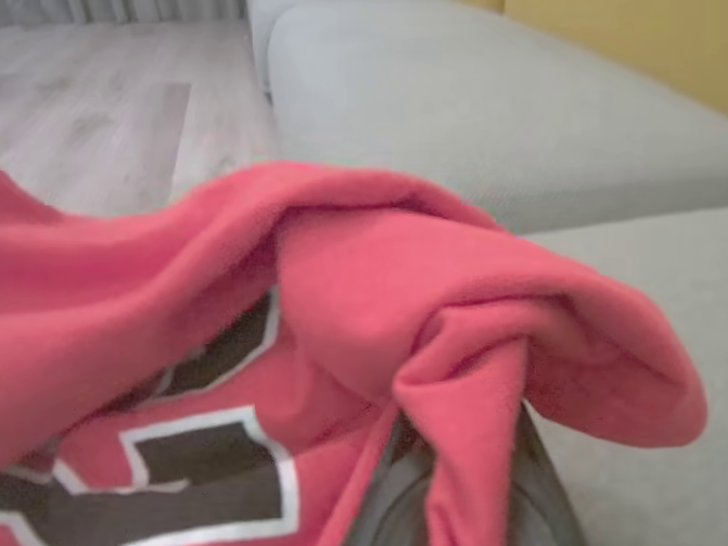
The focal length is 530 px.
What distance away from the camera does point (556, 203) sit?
0.50 m

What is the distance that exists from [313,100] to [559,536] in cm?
72.1

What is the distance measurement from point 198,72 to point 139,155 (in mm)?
848

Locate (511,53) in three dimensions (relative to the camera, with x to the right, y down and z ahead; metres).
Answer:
(0.221, -0.327, 0.808)

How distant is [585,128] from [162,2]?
316.7cm

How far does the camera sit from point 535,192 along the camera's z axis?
1.624 feet

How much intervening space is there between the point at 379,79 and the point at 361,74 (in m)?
0.04

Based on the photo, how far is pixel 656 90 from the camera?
71.8cm

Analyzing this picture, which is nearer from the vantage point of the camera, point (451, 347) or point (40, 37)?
point (451, 347)

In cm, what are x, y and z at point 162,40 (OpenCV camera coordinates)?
(-89.4, -104.1, 271.9)

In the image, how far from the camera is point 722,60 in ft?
2.34

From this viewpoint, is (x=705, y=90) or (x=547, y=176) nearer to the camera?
(x=547, y=176)

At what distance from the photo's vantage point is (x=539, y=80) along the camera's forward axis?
0.68 m

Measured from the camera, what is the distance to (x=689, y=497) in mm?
155

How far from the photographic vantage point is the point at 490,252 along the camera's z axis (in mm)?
89

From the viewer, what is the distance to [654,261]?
29.8 centimetres

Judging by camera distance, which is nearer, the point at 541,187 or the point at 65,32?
the point at 541,187
